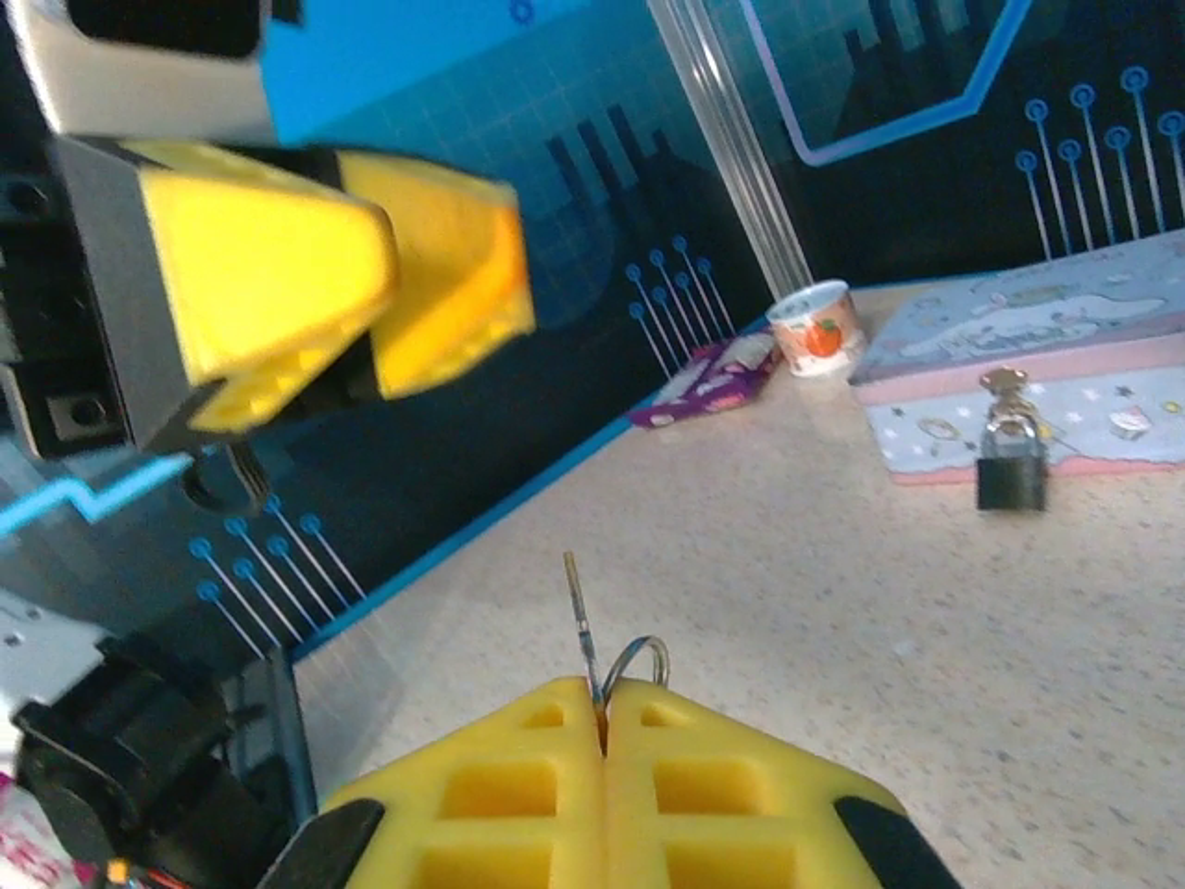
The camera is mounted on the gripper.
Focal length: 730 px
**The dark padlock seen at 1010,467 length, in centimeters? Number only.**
5.0

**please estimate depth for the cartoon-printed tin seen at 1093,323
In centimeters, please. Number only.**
35.7

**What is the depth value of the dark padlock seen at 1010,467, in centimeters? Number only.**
37.4

